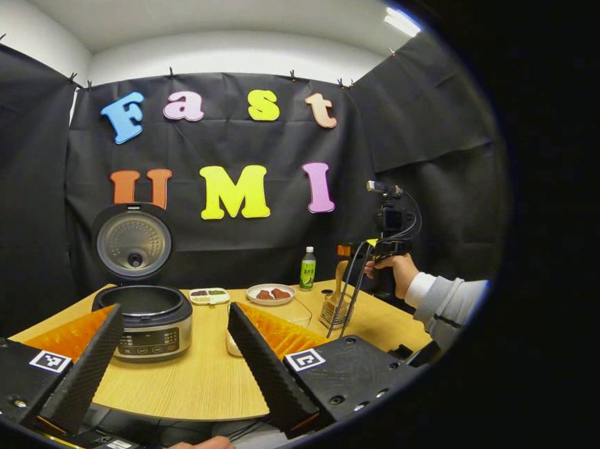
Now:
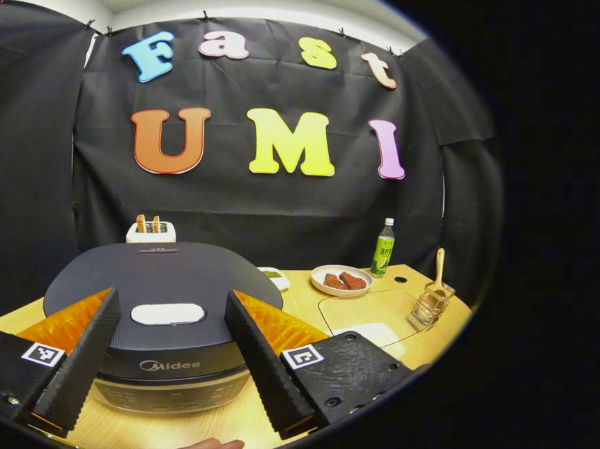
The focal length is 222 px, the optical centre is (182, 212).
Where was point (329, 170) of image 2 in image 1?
[266, 212]
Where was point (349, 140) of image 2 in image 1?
[284, 185]
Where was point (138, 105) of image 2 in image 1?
[115, 165]
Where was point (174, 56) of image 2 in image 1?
[143, 119]
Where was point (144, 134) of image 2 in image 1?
[121, 191]
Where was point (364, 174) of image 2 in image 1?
[296, 211]
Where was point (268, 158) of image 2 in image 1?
[215, 207]
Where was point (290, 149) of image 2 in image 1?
[233, 198]
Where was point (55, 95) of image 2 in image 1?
[47, 153]
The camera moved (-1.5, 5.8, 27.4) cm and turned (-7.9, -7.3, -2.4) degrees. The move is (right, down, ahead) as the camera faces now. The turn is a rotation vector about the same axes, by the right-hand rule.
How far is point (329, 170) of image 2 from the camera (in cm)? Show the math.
In image 1: (266, 212)
Lens distortion: too large to triangulate
Estimated depth ≈ 68.3 cm
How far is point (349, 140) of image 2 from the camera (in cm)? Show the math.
In image 1: (284, 185)
Lens distortion: too large to triangulate
Estimated depth ≈ 64.1 cm
